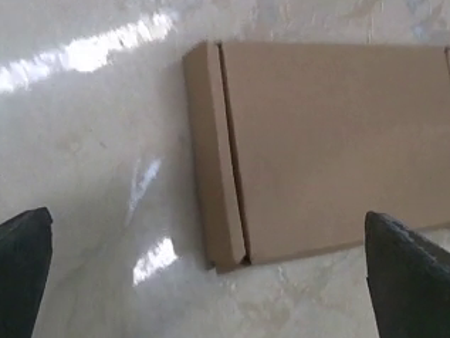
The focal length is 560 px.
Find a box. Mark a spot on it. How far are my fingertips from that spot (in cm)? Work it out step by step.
Where the fingertips would meet: pixel (205, 223), depth ≈ 14.8 cm
Box: pixel (314, 135), depth ≈ 21.9 cm
Ahead = object depth - fingertip depth = 21.9 - 14.8 = 7.1 cm
Right of the fingertips ≈ 3.9 cm
Down from the fingertips ≈ -2.3 cm
Total distance = √(ahead² + right² + down²) = √(7.1² + 3.9² + (-2.3)²) = 8.4 cm
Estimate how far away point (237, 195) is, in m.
0.202
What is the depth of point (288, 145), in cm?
21.2
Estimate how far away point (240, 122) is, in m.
0.203
